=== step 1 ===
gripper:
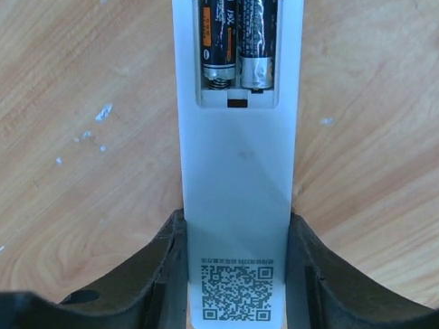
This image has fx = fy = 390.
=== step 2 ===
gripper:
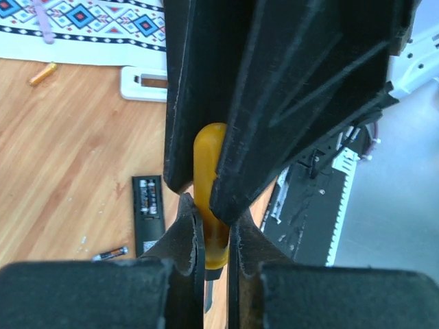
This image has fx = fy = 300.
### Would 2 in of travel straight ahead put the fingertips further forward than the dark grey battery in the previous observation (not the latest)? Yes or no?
yes

